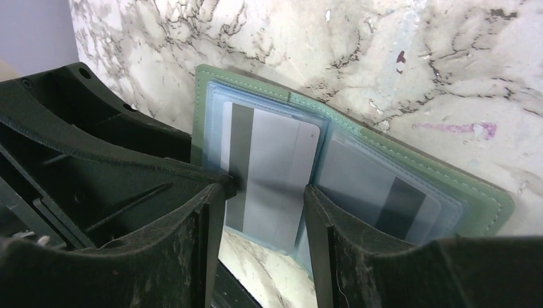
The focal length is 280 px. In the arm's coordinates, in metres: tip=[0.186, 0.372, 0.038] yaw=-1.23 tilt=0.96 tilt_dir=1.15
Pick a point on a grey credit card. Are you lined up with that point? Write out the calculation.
Grey credit card: at (275, 161)
Going straight down, the gripper lands at: (277, 185)
Offset right in the image ≈ 0.001 m
Offset up in the image ≈ 0.015 m
Image right, in the arm's axes = (cos(yaw), sin(yaw)) = (cos(-1.23), sin(-1.23)) = (0.334, -0.942)
Image up, in the arm's axes = (-sin(yaw), cos(yaw)) = (0.942, 0.334)
Move = offset right · image right + offset up · image up = 0.001 · (0.334, -0.942) + 0.015 · (0.942, 0.334) = (0.014, 0.004) m
Target = tip + move = (0.186, 0.372) + (0.014, 0.004) = (0.200, 0.376) m
Length of the move = √(0.014² + 0.004²) = 0.015 m
Lined up (within 0.02 m)? 0.015 < 0.02, so yes
